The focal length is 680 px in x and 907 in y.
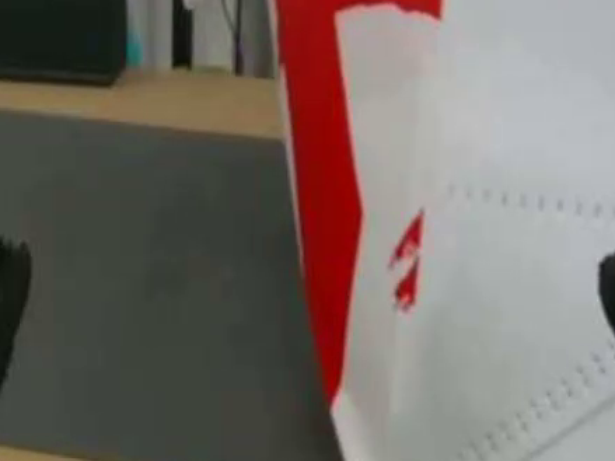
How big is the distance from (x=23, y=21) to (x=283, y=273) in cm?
48.3

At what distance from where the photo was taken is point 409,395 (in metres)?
0.20

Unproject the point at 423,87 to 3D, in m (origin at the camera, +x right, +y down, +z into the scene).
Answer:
(0.032, -0.029, 0.191)

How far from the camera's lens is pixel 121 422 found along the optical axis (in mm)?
252

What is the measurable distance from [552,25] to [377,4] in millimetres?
46

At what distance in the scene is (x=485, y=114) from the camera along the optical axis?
190 mm

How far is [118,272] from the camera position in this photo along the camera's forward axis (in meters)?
0.35

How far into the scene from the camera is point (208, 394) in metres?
0.27

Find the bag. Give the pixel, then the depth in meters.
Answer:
(591, 115), 0.189 meters

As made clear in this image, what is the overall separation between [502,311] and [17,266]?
133 millimetres

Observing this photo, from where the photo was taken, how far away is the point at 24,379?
26.8 cm

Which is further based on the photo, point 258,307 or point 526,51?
point 258,307

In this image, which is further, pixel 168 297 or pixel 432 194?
pixel 168 297

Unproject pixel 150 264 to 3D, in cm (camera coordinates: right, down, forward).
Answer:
(-8.6, 1.4, 36.6)

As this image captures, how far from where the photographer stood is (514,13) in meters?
0.19

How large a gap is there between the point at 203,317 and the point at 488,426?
0.535 feet

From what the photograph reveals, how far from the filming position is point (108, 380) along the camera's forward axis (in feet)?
0.90

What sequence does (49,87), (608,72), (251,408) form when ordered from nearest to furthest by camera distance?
(608,72) → (251,408) → (49,87)
